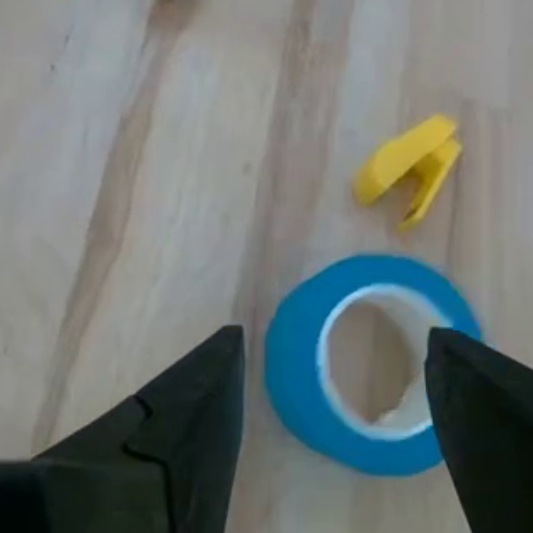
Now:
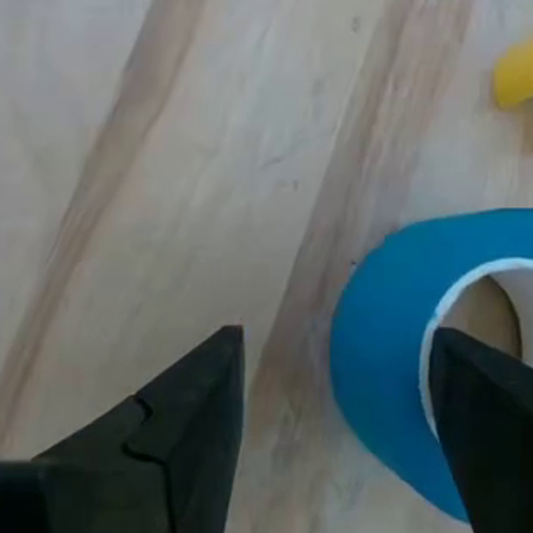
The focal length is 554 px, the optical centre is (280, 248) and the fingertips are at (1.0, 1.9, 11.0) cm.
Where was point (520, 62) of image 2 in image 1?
[365, 174]
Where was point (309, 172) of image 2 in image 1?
[227, 274]
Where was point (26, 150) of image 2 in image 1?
[27, 299]
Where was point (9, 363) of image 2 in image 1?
[35, 437]
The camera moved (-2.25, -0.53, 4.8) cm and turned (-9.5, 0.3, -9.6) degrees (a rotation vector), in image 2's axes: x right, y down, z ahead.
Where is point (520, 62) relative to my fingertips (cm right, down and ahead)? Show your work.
In image 1: (365, 174)
Lens distortion: small
Without the rotation = (365, 174) rotated by (9.5, -0.3, 9.6) degrees = (384, 94)
Parallax in x = 384 − 520 = -136 px
Pixels from centre = 384 − 280 = 104 px
Depth = (focal length × move right − pixels from centre × move ahead) / parallax = (554 × (-2.25) − 104 × 4.8) / (-136) = (-1246.5 − 499.2) / (-136) = -1745.7 / (-136) = 12.8 cm
Right of the camera = (x − centre x) × depth / focal length = (520 − 280) × 12.8 / 554 = 5.5 cm
Down from the camera = (y − centre y) × depth / focal length = (62 − 248) × 12.8 / 554 = -4.3 cm
From the fingertips = (right, down, depth) − fingertips = (5.5, -4.3, 12.8) − (1.0, 1.9, 11.0) = (4.5, -6.2, 1.8) cm
Between the fingers? no
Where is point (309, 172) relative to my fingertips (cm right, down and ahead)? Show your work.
In image 1: (227, 274)
Lens distortion: small
Without the rotation = (227, 274) rotated by (9.5, -0.3, 9.6) degrees = (228, 173)
Parallax in x = 228 − 309 = -81 px
Pixels from centre = 228 − 280 = -52 px
Depth = (focal length × move right − pixels from centre × move ahead) / parallax = (554 × (-2.25) − (-52) × 4.8) / (-81) = (-1246.5 − (-249.6)) / (-81) = -996.9 / (-81) = 12.3 cm
Right of the camera = (x − centre x) × depth / focal length = (309 − 280) × 12.3 / 554 = 0.6 cm
Down from the camera = (y − centre y) × depth / focal length = (172 − 248) × 12.3 / 554 = -1.7 cm
From the fingertips = (right, down, depth) − fingertips = (0.6, -1.7, 12.3) − (1.0, 1.9, 11.0) = (-0.4, -3.6, 1.3) cm
Between the fingers? no
